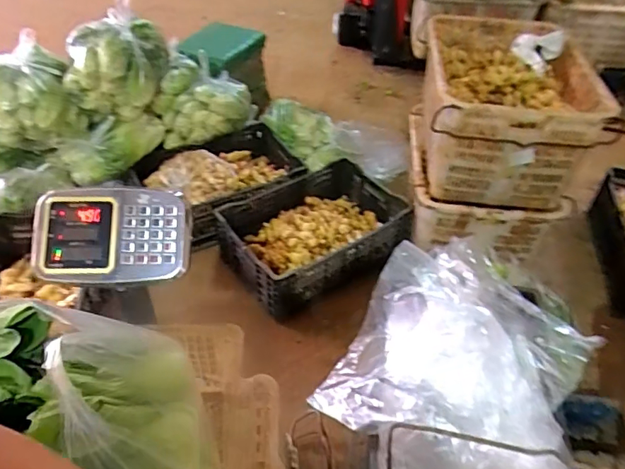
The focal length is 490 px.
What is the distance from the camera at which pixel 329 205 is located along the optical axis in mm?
1896

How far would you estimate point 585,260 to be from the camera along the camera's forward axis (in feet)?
5.92

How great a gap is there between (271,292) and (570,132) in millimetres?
956

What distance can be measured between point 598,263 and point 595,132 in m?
0.67

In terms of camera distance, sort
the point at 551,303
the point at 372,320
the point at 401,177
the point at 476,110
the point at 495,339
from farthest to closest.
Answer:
the point at 401,177
the point at 551,303
the point at 476,110
the point at 372,320
the point at 495,339

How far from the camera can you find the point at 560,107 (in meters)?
1.41

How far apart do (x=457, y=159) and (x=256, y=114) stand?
111.0cm

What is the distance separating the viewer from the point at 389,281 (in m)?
1.13

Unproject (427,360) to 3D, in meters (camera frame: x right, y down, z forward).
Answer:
(0.240, 0.264, 1.026)

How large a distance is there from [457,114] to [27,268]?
1382 millimetres

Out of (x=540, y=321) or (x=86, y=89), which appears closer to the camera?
(x=540, y=321)

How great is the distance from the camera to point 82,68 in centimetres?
167.3

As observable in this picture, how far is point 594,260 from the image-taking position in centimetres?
178.6

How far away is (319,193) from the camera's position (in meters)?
1.89

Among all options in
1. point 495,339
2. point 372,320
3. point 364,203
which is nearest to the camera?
point 495,339

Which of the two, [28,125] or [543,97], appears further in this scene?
[28,125]

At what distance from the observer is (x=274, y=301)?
1.64m

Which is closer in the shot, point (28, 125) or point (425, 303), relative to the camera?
point (425, 303)

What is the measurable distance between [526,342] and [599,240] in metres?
0.92

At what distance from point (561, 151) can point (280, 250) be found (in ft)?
2.99

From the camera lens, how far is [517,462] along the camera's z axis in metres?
0.93

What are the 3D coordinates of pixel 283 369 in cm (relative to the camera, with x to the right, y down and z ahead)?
(-9.2, 42.2, 153.8)

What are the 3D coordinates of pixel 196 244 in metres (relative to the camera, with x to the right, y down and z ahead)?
(-0.430, 0.038, 1.813)
